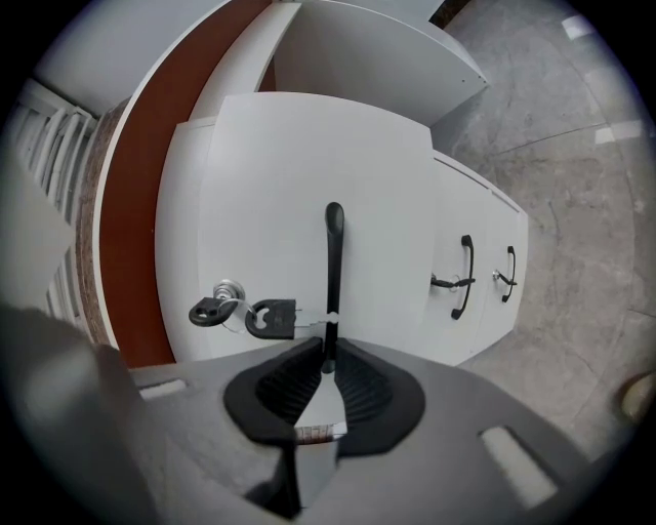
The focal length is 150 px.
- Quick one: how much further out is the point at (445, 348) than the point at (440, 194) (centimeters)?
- About 3.3 cm further away.
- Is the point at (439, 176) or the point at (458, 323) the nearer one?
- The closer one is the point at (439, 176).
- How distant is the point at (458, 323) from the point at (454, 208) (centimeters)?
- The distance is about 17.7 cm.
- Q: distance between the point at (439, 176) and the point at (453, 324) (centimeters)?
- It's about 21.6 cm.
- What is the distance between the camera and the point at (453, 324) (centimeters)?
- The depth is 19.3 cm.
